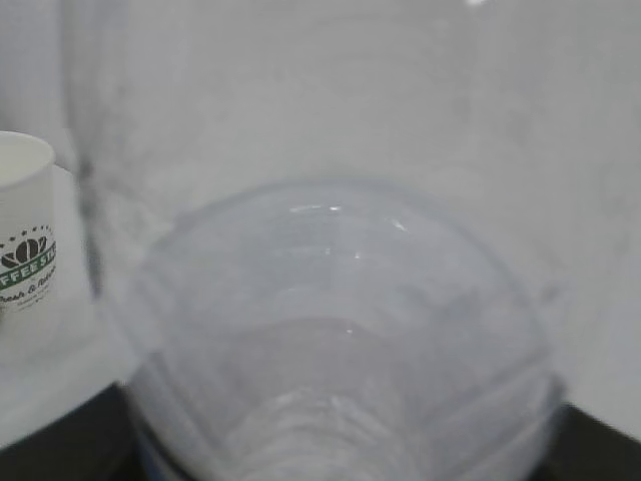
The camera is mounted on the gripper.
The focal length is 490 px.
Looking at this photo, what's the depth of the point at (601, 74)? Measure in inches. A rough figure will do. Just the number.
11

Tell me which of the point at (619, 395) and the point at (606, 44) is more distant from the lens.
point at (619, 395)

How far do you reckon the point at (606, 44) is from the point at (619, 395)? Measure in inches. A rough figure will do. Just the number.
9

